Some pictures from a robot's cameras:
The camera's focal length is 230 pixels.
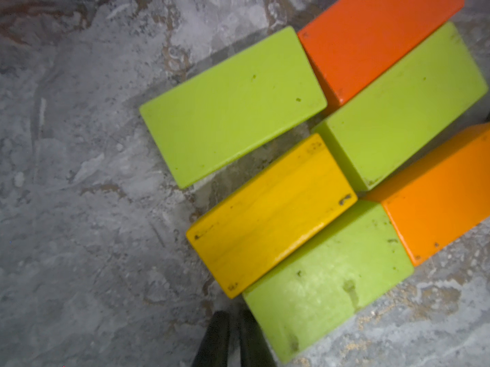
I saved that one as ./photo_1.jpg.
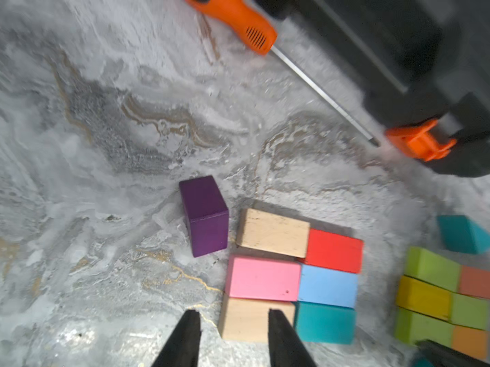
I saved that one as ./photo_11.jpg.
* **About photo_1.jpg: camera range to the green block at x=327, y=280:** 0.08m
